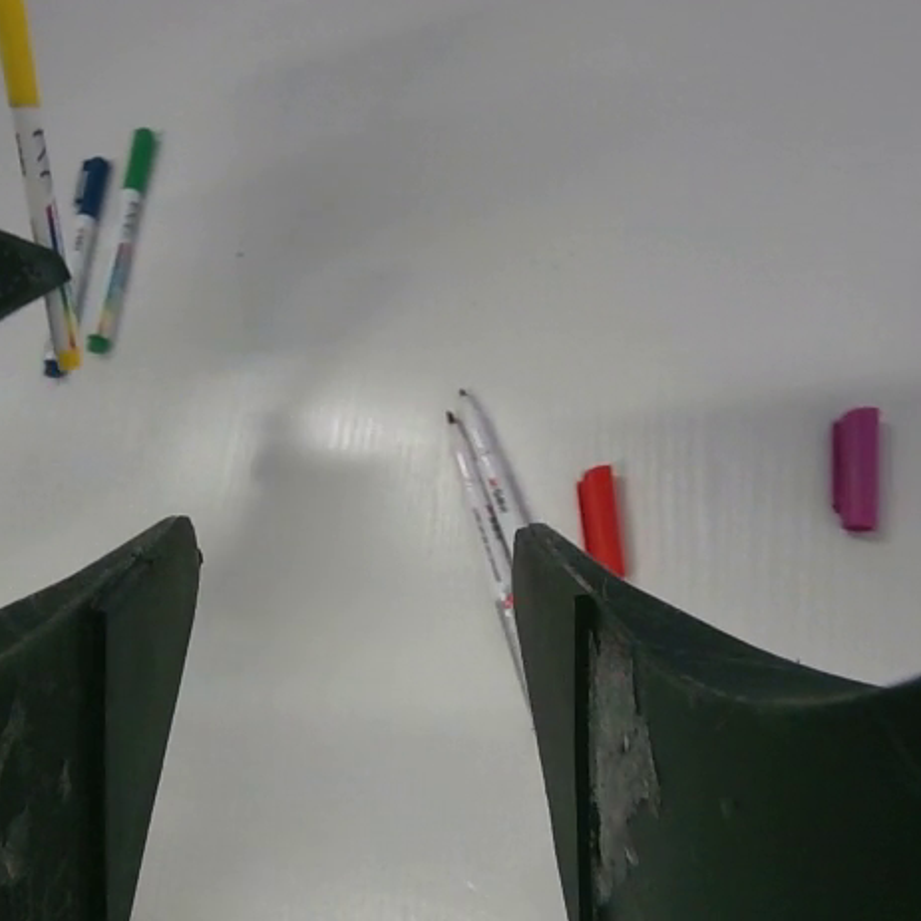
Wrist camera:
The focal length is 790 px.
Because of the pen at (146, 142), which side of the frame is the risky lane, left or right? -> Left
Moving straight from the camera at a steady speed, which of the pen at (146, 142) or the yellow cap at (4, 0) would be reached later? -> The pen
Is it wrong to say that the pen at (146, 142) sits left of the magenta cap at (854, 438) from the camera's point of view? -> No
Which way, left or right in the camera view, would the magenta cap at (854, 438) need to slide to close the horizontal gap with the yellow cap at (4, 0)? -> Left
